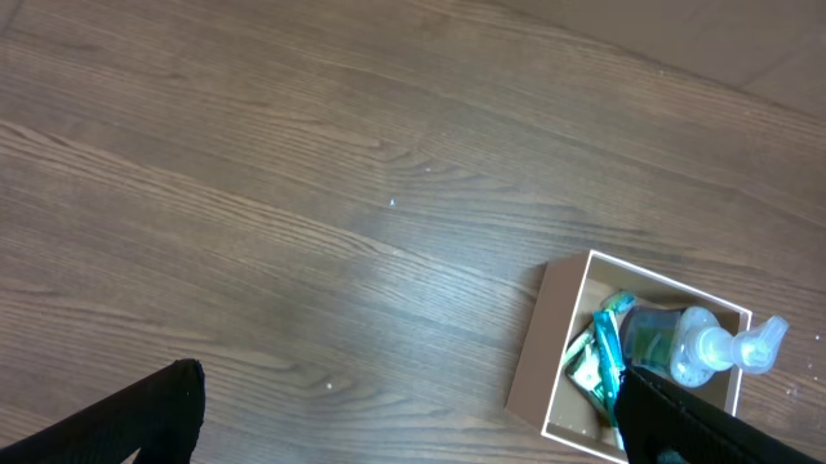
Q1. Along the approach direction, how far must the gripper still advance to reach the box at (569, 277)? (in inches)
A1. 12.2 inches

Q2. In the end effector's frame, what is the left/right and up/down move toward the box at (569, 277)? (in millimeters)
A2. Right: 165 millimeters / down: 167 millimeters

